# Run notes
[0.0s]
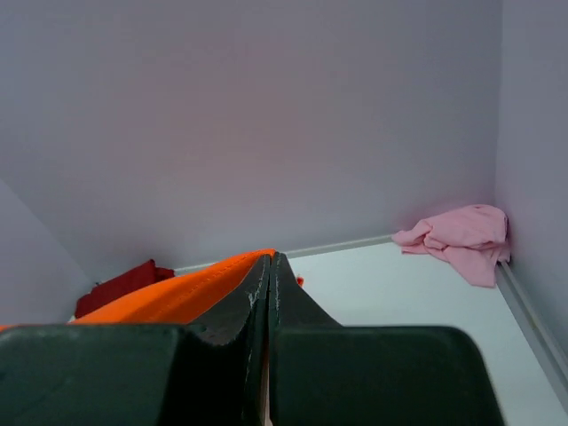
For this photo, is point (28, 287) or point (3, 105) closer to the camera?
Point (3, 105).
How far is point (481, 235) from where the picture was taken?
0.743 m.
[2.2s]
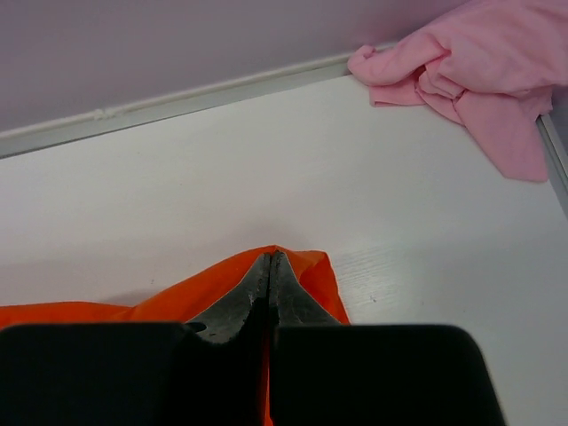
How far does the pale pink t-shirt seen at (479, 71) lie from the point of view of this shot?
0.366 m.
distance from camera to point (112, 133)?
0.424 m.
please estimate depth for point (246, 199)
0.393 m.
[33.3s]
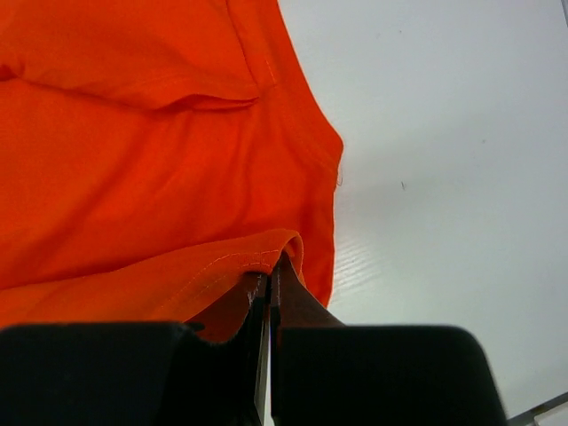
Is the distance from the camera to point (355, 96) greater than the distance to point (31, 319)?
Yes.
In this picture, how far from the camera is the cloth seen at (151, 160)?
0.260 m.
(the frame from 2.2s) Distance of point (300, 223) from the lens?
0.382 m.
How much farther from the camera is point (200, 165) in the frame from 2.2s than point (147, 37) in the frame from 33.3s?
0.157 m.
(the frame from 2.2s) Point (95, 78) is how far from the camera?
0.383 m.
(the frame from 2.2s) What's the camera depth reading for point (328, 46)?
0.417 m.
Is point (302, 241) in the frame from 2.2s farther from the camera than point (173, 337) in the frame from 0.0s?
Yes.
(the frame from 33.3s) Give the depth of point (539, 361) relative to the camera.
0.325 m.
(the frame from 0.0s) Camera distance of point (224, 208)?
0.896 m.
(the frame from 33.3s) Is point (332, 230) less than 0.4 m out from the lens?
Yes.
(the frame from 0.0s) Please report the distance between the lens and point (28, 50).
0.697 m.
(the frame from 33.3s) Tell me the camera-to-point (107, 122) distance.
0.252 m.
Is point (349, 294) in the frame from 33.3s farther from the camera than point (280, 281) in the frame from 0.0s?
Yes.
